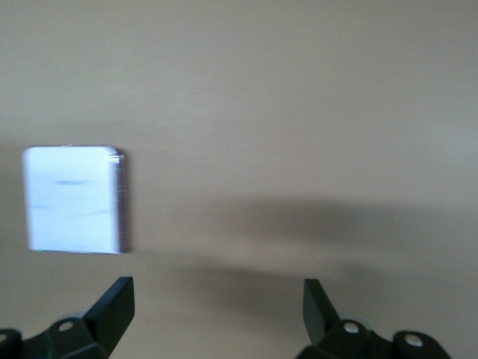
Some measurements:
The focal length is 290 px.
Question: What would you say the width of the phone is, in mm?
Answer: From the image, the width of the phone is estimated at 78 mm.

